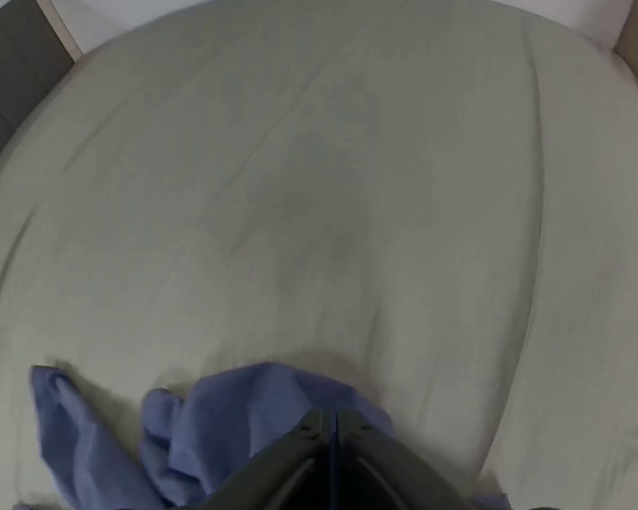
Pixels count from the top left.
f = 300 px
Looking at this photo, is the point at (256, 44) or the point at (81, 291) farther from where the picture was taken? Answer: The point at (256, 44)
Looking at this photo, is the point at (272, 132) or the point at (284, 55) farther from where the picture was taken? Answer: The point at (284, 55)
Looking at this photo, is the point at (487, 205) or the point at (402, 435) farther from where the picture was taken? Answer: The point at (487, 205)
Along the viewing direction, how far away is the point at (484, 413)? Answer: About 12.6 cm
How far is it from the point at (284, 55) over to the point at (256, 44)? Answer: About 6.6 cm
